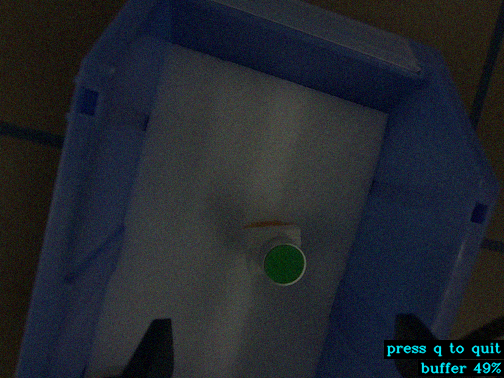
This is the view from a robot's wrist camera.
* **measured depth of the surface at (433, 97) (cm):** 24.4
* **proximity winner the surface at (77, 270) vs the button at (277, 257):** surface at (77, 270)
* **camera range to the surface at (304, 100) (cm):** 28.8
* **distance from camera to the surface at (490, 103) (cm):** 31.3
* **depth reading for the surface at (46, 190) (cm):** 27.7
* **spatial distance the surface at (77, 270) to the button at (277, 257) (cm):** 11.9
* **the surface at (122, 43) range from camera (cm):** 18.0
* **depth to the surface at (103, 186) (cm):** 20.3
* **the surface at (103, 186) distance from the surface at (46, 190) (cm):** 10.5
